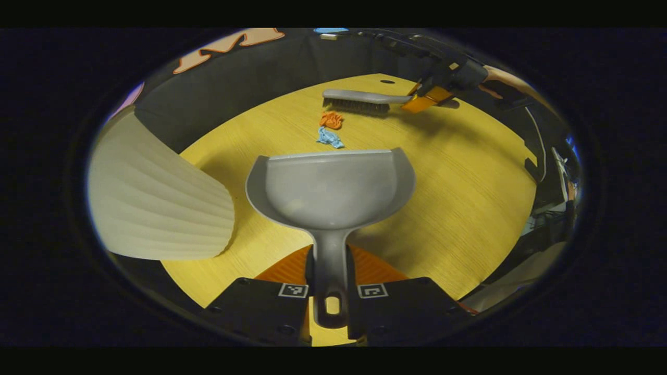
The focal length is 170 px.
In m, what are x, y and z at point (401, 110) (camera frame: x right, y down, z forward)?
(0.165, -0.219, 0.333)

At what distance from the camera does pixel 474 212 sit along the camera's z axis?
7.70 inches

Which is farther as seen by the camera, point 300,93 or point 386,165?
point 300,93

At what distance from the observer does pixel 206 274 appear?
0.664 ft

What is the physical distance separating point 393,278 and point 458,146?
32.9cm

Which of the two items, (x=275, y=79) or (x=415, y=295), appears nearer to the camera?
(x=415, y=295)

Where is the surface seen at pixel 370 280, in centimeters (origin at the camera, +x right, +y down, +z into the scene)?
(2.2, 6.0, 8.4)

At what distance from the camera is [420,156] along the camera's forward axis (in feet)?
0.85

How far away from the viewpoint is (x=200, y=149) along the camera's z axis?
1.203ft

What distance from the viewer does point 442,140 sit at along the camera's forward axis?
0.892ft

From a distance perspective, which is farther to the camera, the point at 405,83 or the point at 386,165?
the point at 405,83

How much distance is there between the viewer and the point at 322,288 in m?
0.10

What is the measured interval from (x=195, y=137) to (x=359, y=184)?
1.715ft

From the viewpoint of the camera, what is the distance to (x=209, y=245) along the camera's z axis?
173 mm

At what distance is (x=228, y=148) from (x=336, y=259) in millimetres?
385

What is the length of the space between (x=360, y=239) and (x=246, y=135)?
369 millimetres

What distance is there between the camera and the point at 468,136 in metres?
0.27
